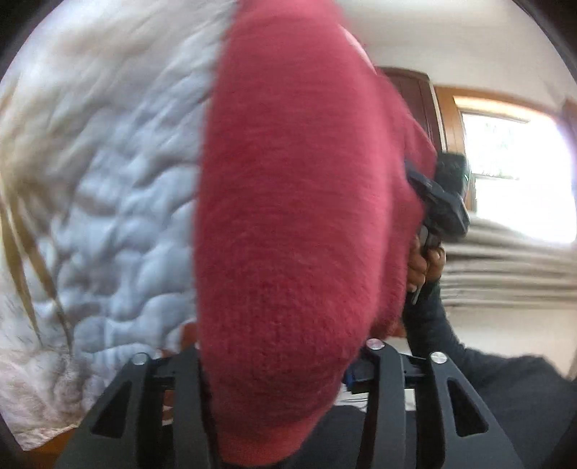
Prompt: please estimate depth for the spot at pixel (361, 390)
[cm] Roughly is fine. Just the number.
Response: 7

Prompt: Which has the lower depth value, the spot at pixel (410, 371) or the spot at pixel (412, 270)?
Response: spot at pixel (410, 371)

Prompt: Does the gap between the lens and the spot at pixel (162, 386) exceed 2.8cm?
Response: yes

Prompt: How far is the spot at pixel (457, 177) located from the spot at pixel (410, 371) (cm)? Roughly is fine. Just the number.
Response: 24

Prompt: Measure the straight-line distance from the spot at pixel (361, 390) to the spot at pixel (162, 386). [cm] Roughly is fine. Just the number.
Response: 8

Prompt: Please report the distance between the lens and the spot at pixel (438, 131). [cm] Roughly is fine. Just the number.
Response: 104

Prompt: Estimate the distance between the camera and the spot at pixel (450, 297). [cm] Roughly is fine. Just the number.
Response: 92

